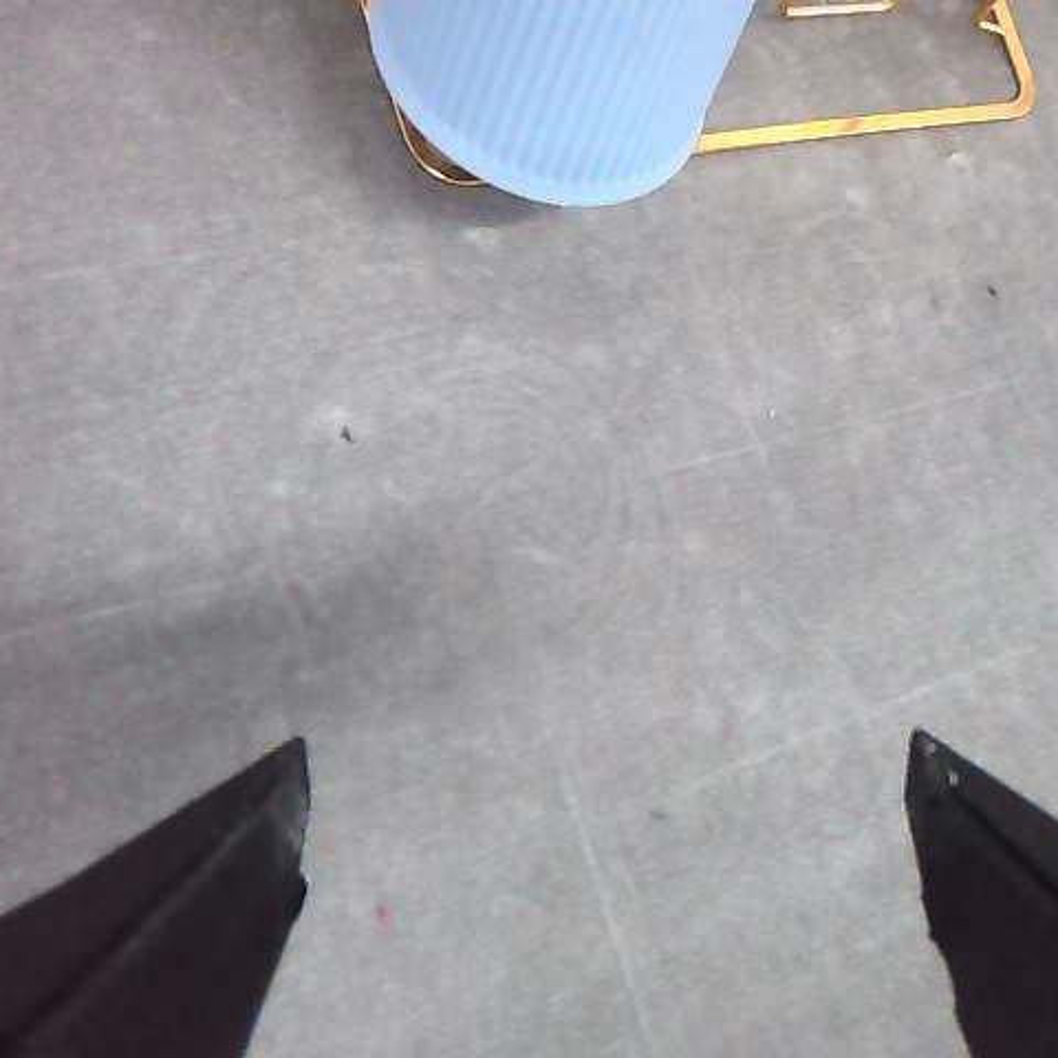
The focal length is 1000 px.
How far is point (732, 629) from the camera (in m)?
0.27
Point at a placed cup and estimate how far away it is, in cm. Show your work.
Pixel: (547, 87)
Opposite edges: (393, 103), (710, 103)
Size in pixels = 710 - 393 = 317 px
Real size: about 7.3 cm
Depth = focal length * real size / size in pixels = 1000 * 7.3 / 317 = 23.0 cm
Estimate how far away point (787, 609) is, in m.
0.28
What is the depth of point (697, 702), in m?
0.26
